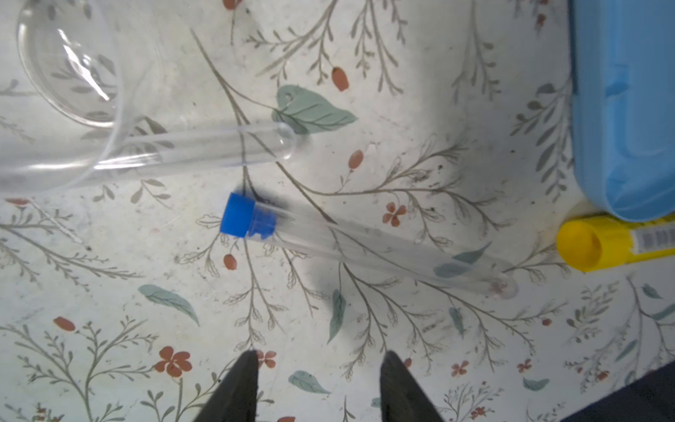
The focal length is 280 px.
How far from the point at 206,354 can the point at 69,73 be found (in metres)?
0.13

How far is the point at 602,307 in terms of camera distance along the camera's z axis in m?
0.21

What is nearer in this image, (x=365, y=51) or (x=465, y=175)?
(x=365, y=51)

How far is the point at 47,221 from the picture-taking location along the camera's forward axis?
0.10m

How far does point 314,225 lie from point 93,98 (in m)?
0.09

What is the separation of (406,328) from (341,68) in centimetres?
13.8

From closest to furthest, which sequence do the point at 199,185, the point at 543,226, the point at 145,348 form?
the point at 199,185, the point at 145,348, the point at 543,226

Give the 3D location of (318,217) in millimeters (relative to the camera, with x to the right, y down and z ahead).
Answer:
(-9, 3, 128)

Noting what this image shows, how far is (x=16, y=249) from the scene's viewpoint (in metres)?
0.10

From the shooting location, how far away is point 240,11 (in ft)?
0.30

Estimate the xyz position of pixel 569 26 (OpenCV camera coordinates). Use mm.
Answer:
(95, -71, 120)

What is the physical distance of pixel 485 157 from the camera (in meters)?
0.14

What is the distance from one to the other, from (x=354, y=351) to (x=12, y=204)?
0.554ft

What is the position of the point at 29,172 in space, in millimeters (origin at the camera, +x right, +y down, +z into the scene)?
(-111, -13, 93)

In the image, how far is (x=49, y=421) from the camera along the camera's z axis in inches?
5.40

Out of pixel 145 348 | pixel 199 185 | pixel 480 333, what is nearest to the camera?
pixel 199 185

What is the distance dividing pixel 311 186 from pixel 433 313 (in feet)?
0.35

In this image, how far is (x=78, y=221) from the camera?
10.4 centimetres

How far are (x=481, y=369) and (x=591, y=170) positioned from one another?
0.458 feet

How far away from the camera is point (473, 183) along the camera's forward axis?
0.459ft

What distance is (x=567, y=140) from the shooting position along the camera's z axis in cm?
14.3

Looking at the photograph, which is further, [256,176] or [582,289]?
[582,289]

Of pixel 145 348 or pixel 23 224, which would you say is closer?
pixel 23 224
